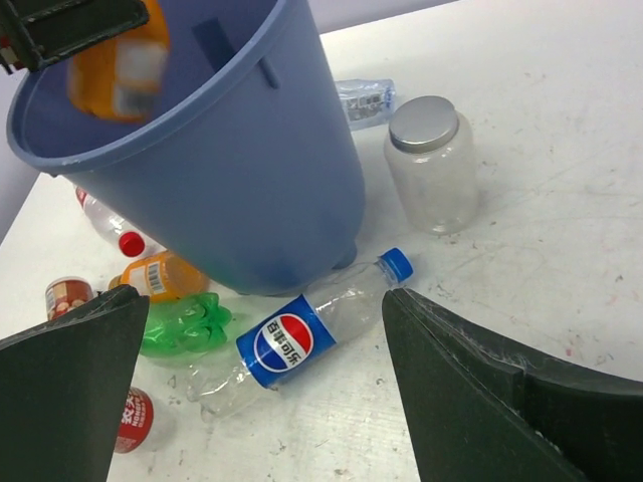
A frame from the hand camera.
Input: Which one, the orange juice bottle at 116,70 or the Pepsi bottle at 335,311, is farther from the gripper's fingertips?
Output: Pepsi bottle
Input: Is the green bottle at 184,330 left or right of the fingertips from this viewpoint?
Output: left
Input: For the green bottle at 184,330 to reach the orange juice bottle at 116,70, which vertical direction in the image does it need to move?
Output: up
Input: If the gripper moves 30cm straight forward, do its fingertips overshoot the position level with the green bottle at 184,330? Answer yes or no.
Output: Yes.
